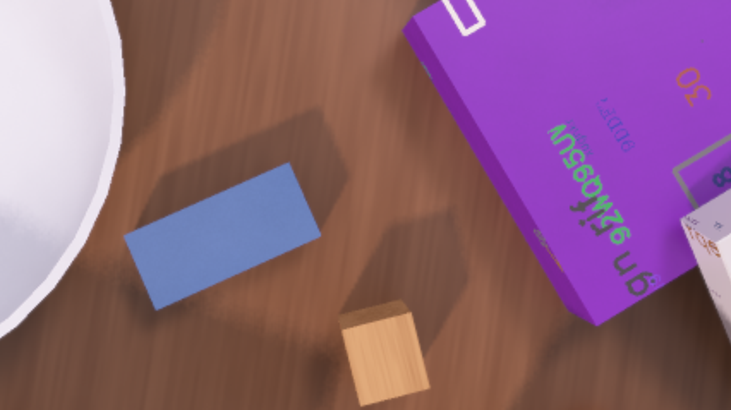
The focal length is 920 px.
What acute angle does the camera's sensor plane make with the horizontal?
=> 5°.
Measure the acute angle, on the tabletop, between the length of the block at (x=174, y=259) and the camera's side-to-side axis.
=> 24°.
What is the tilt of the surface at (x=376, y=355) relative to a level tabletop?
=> 0°.
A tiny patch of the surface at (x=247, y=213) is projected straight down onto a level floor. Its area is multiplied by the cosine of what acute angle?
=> 0°.
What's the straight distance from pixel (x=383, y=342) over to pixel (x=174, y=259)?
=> 2.6 in.
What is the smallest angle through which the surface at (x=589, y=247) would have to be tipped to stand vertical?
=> 90°.
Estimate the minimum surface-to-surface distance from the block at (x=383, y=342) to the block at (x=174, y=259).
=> 1.0 in.
